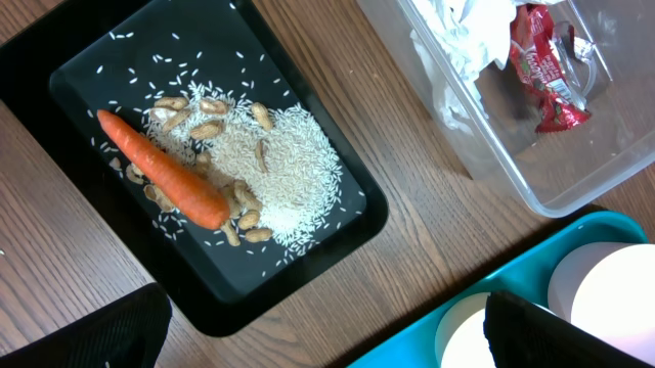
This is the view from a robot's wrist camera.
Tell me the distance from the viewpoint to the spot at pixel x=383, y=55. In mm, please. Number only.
290
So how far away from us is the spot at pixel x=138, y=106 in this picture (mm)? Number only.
279
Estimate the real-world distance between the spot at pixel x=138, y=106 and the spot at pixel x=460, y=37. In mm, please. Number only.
267
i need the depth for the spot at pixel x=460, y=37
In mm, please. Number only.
255
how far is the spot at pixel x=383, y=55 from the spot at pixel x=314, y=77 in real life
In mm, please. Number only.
63
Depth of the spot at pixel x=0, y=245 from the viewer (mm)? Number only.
290
